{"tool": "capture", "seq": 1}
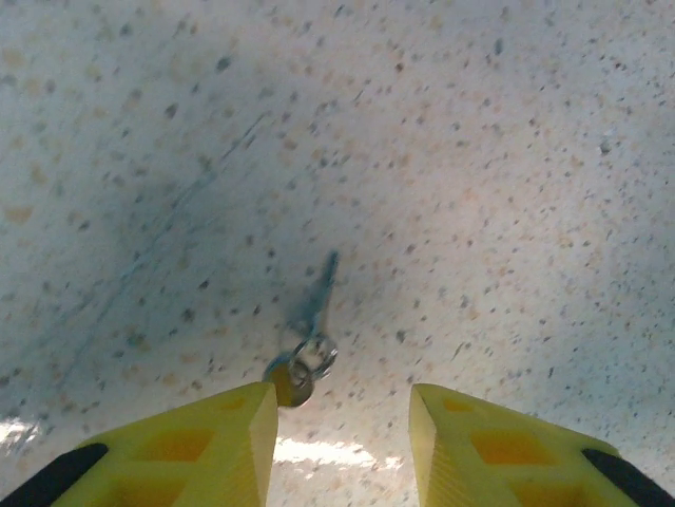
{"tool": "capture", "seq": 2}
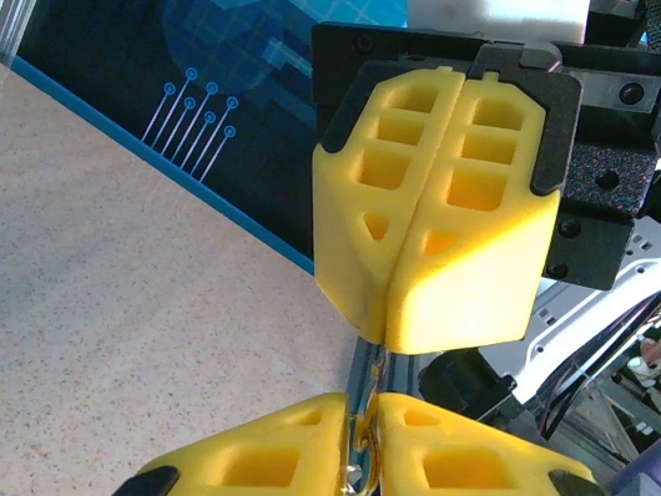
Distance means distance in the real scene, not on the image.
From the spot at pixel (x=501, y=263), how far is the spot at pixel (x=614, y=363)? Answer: 0.805 meters
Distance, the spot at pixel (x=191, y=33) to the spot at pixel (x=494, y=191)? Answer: 0.728 meters
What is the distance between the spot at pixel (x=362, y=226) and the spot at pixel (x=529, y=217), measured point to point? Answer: 0.030 meters
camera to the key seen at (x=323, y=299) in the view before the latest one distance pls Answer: 0.125 meters
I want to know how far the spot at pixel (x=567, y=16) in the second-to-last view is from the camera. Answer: 0.153 meters
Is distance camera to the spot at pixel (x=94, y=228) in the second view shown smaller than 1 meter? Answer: yes
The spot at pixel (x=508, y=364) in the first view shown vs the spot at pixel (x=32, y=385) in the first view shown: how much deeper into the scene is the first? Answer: 0.056 meters
